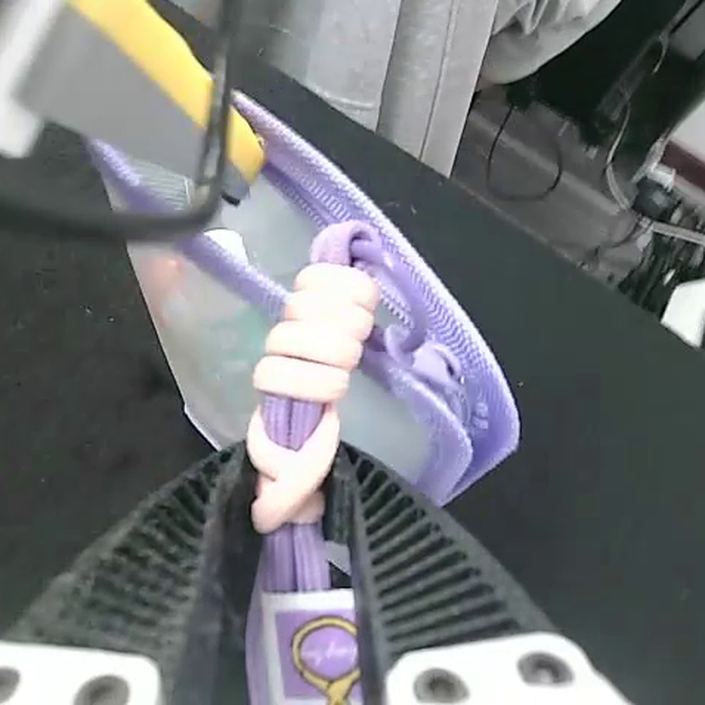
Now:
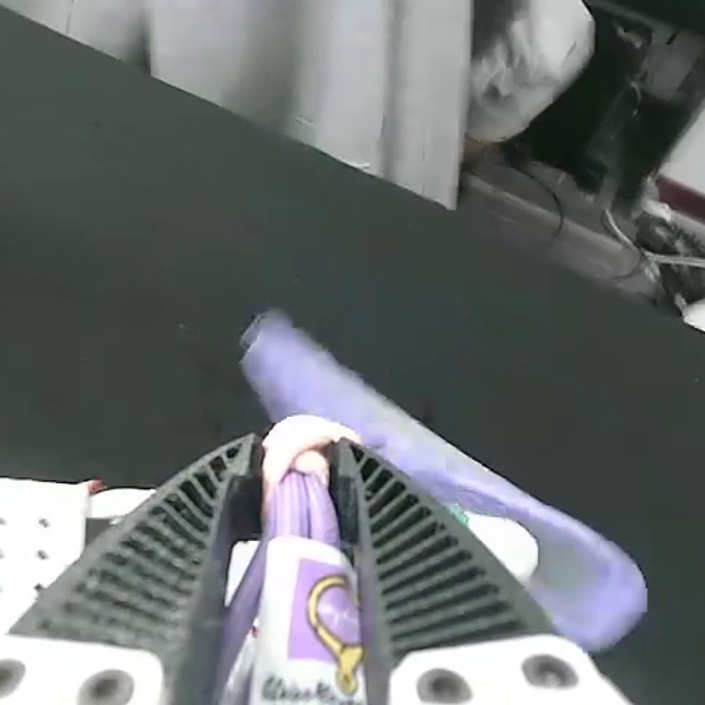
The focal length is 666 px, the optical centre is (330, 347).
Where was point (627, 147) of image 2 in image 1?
[641, 101]
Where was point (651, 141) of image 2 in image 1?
[667, 99]
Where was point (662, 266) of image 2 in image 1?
[656, 236]
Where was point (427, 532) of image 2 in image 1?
on the gripper
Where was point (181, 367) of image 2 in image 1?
[96, 373]
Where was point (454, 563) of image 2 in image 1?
on the gripper
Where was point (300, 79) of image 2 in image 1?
out of view
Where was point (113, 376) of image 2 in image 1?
[3, 377]
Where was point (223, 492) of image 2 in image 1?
on the gripper
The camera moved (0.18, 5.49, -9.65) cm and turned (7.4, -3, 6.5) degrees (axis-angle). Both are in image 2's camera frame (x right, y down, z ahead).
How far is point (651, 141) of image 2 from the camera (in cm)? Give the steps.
In image 1: (667, 99)
Lens distortion: small
Without the rotation = (667, 99) rotated by (-7.4, 3, -6.5) degrees = (671, 150)
Shift in x = 671 − 651 = 20 px
Pixels from centre = 671 − 330 = 341 px
Depth = (focal length × move right − pixels from centre × move ahead) ÷ shift = (666 × 0.18 − 341 × (-9.65)) ÷ 20 = (119.88 − (-3290.65)) ÷ 20 = 3410.53 ÷ 20 = 170.5 cm
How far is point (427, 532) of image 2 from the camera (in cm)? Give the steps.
In image 1: it moves with the camera, so can't triangulate
Estimated depth ≈ 10.4 cm
